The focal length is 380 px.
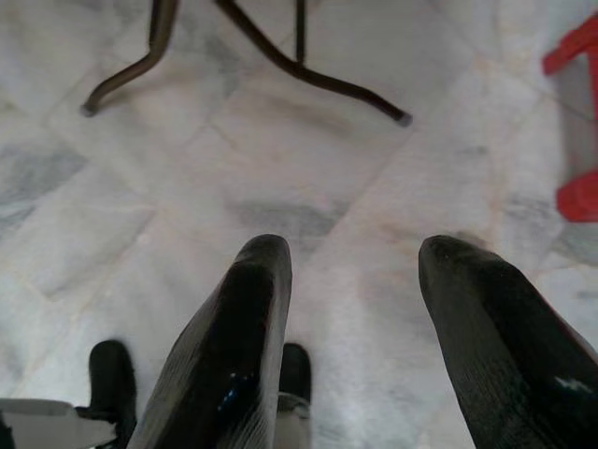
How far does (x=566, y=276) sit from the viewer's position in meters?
0.657

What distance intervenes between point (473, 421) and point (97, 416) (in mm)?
598

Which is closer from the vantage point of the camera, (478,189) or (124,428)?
(124,428)

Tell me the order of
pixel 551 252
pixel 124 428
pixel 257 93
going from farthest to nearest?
1. pixel 257 93
2. pixel 551 252
3. pixel 124 428

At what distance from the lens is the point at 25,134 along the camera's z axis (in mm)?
784

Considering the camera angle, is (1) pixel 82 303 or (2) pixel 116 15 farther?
(2) pixel 116 15

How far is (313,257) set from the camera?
67.4 cm

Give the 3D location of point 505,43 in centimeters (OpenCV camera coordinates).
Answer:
(44.2, -38.3, 80.3)

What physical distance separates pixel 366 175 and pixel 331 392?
1.264ft

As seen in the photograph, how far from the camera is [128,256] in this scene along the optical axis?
683 millimetres

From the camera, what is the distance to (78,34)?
85.9cm

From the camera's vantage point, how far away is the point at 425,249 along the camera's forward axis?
10.1 cm

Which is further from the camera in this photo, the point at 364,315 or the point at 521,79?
the point at 521,79

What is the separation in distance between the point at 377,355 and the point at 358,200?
27.2cm

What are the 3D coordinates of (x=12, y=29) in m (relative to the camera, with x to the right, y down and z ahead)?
(-0.664, -0.446, 0.870)

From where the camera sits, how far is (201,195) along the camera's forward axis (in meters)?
0.706

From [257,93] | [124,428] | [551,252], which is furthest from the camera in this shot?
[257,93]

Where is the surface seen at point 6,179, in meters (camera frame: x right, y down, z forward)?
(-0.581, -0.085, 0.742)

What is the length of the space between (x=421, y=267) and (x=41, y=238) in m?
0.788

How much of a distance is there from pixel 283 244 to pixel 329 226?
0.586m

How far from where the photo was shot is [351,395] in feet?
2.044

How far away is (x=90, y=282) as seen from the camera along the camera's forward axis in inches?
26.62

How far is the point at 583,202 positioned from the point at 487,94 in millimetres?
274
